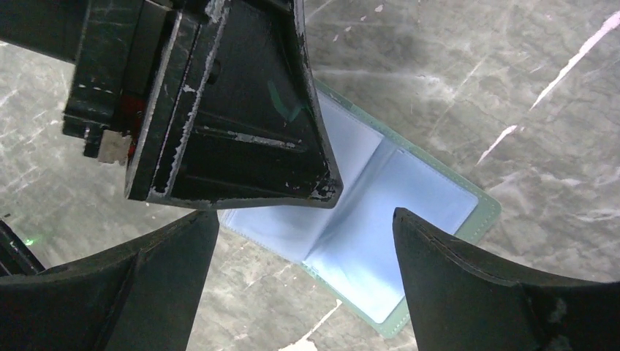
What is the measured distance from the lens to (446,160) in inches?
7.16

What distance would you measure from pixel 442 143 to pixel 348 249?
0.083m

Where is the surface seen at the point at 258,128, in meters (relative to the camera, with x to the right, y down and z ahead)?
(-0.019, -0.015, 0.106)

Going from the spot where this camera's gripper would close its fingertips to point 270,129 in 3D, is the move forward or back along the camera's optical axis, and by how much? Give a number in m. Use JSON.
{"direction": "back", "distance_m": 0.040}

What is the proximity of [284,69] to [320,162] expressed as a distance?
0.040m

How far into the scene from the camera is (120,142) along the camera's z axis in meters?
0.084

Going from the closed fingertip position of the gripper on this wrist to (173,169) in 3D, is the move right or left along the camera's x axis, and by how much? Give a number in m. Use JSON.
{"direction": "left", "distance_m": 0.032}

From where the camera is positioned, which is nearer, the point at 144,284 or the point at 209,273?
the point at 144,284

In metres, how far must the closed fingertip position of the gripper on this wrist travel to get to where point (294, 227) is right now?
0.050

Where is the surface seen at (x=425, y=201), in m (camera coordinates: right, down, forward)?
(0.062, 0.015, 0.179)

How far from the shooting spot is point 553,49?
165 millimetres

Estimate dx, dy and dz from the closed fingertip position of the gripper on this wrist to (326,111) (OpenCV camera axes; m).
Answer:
(0.012, -0.056, 0.039)

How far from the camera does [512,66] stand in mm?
170

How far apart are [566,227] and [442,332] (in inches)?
4.99

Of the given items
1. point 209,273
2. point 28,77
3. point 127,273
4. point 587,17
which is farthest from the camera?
point 28,77

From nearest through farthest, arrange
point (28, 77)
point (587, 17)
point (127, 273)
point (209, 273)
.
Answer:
point (127, 273)
point (587, 17)
point (209, 273)
point (28, 77)

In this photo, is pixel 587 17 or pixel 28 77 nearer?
pixel 587 17

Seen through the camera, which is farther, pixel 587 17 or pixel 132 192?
pixel 587 17

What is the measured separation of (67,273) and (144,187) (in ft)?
0.082

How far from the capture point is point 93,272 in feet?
0.234

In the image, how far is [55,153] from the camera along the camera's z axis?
25.9 centimetres

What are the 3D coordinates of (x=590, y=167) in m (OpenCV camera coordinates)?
(0.143, -0.003, 0.164)

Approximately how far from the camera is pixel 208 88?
9.3cm

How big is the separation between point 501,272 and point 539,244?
0.425 ft

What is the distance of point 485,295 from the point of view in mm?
67

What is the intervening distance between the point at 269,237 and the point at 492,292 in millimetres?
152

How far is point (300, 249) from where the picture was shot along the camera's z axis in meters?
0.198
